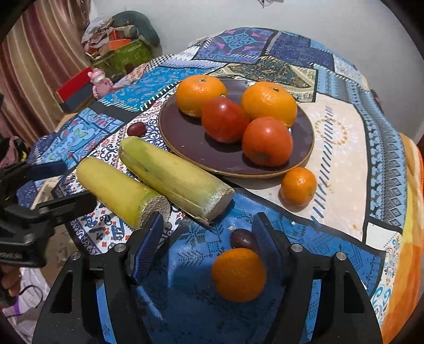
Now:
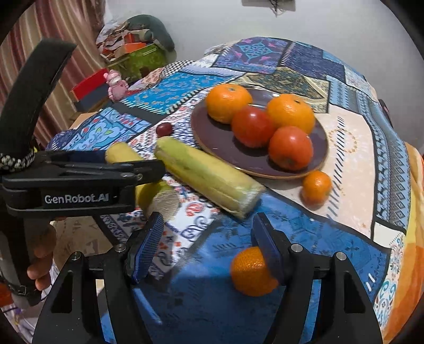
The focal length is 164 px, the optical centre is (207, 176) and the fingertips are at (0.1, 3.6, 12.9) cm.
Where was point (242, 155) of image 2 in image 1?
[214, 151]
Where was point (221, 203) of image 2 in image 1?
[184, 207]
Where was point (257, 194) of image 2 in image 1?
[221, 198]
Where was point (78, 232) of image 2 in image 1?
[52, 240]
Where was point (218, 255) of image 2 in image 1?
[183, 263]
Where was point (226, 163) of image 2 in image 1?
[191, 163]
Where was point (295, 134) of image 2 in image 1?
[271, 125]
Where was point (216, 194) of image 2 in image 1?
[177, 198]
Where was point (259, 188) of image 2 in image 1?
[223, 191]
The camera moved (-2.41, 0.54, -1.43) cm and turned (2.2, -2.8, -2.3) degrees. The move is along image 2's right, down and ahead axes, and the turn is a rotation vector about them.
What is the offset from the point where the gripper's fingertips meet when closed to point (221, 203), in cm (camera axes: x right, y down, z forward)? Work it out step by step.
In image 1: (184, 207)
Lens distortion: small
Without the rotation = (184, 207) rotated by (-2.2, 2.8, 2.3) degrees = (191, 213)
Parallax in x = 191 - 221 = -30 px
Pixels from centre = 191 - 207 = -16 px
Depth = (focal length · move right - pixels from centre · move ahead) / parallax = (164 · (-2.41) - (-16) · (-1.43)) / (-30) = (-395.24 - 22.88) / (-30) = -418.12 / (-30) = 13.9 cm
Right of the camera = (x - centre x) · depth / focal length = (221 - 207) · 13.9 / 164 = 1.2 cm
Down from the camera = (y - centre y) · depth / focal length = (203 - 176) · 13.9 / 164 = 2.3 cm
Offset = (right, down, depth) - fingertips = (1.2, 2.3, 13.9) - (0.1, 3.6, 12.9) = (1.1, -1.3, 1.0) cm
Between the fingers? maybe
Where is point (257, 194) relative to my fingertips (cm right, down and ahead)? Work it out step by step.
In image 1: (221, 198)
Lens distortion: small
Without the rotation = (221, 198) rotated by (-2.2, 2.8, 2.3) degrees = (228, 205)
Parallax in x = 228 - 257 = -29 px
Pixels from centre = 228 - 207 = 21 px
Depth = (focal length · move right - pixels from centre · move ahead) / parallax = (164 · (-2.41) - 21 · (-1.43)) / (-29) = (-395.24 - (-30.03)) / (-29) = -365.21 / (-29) = 12.6 cm
Right of the camera ≈ 4.0 cm
Down from the camera ≈ 1.5 cm
Offset = (right, down, depth) - fingertips = (4.0, 1.5, 12.6) - (0.1, 3.6, 12.9) = (3.9, -2.1, -0.3) cm
Between the fingers? no
